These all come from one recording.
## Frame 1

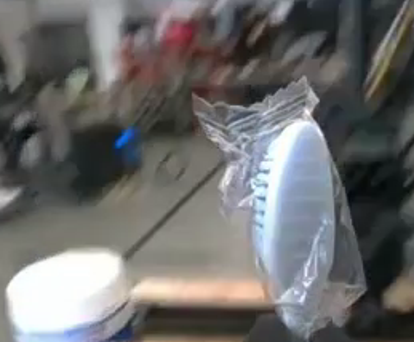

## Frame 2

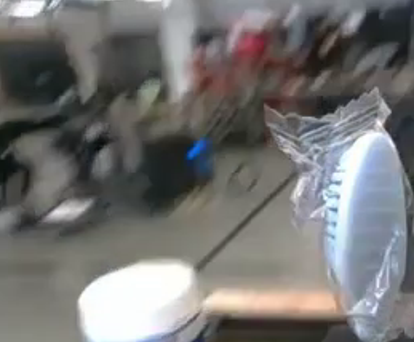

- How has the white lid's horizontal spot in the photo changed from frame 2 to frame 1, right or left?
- left
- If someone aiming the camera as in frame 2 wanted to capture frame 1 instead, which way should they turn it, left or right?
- right
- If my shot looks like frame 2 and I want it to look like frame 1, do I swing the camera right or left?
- right
